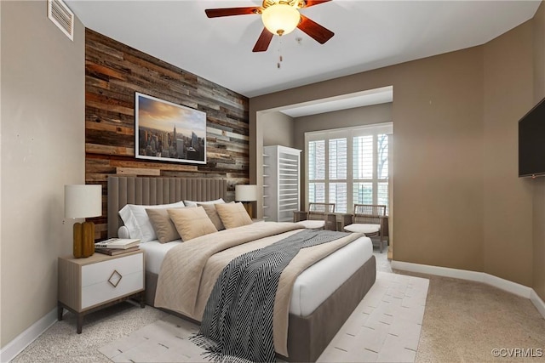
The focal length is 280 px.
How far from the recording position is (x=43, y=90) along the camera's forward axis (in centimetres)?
241

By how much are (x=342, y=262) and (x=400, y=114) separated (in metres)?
2.57

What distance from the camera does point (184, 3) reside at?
2.68 meters

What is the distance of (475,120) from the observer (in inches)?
139

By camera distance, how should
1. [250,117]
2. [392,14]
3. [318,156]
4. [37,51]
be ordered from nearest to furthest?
[37,51], [392,14], [250,117], [318,156]

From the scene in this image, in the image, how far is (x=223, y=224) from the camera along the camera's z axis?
374 cm

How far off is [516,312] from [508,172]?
1498mm

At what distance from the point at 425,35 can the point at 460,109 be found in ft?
3.47

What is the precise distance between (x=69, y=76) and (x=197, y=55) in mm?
1532

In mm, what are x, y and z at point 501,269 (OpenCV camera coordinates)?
(2667, 1019, 3307)

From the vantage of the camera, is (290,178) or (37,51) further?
(290,178)

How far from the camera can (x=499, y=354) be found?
2.03 metres

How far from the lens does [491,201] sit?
3412 mm

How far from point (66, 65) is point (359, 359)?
11.7 feet

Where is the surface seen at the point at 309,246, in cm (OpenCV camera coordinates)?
(35, 63, 272)

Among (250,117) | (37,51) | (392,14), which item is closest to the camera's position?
(37,51)

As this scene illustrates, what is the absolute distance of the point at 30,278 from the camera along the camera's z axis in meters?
2.24

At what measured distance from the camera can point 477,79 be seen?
11.5ft

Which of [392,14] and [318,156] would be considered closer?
[392,14]

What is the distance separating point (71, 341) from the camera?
7.20ft

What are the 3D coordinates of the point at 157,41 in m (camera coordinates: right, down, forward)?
(-1.37, -1.66, 3.37)

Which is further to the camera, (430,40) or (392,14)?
(430,40)

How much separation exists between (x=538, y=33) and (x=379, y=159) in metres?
3.35
